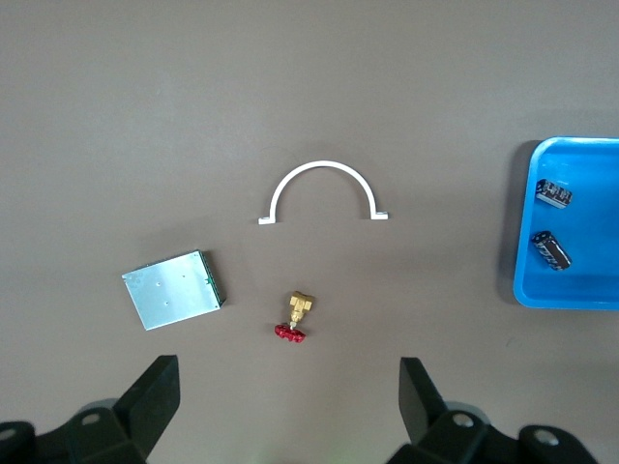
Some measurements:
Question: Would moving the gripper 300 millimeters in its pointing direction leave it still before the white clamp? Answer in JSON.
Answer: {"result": true}

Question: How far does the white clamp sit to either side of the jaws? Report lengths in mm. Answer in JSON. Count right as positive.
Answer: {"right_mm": 104}

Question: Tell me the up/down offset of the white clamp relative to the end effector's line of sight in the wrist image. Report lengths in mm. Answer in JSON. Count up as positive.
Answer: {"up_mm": 58}

